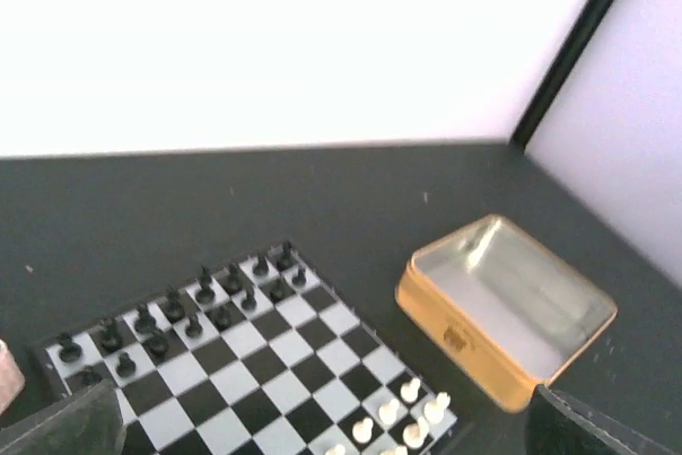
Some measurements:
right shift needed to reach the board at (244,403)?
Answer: nope
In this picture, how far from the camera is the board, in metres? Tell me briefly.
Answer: That's 0.37m.
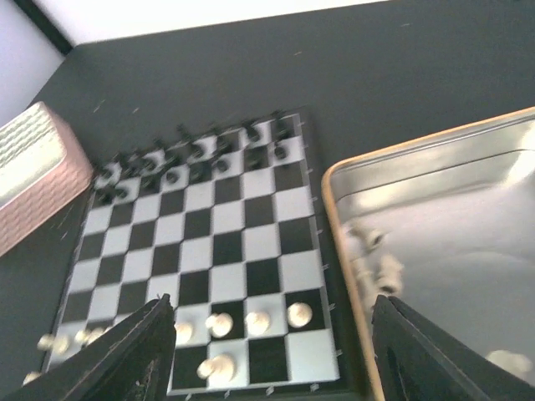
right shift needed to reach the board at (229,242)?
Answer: nope
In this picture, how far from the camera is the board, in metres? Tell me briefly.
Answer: That's 0.30m.
